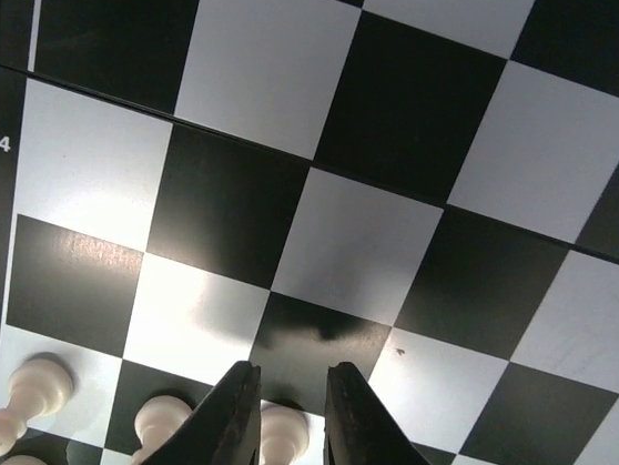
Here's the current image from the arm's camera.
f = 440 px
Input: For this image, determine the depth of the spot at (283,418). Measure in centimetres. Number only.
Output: 11.3
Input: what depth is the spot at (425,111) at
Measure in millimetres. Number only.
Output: 93
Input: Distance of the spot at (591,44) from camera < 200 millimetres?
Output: yes
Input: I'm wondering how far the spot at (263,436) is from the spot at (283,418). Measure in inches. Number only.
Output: 0.3
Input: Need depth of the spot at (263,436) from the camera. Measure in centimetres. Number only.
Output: 11.0
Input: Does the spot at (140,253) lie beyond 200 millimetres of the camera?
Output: no
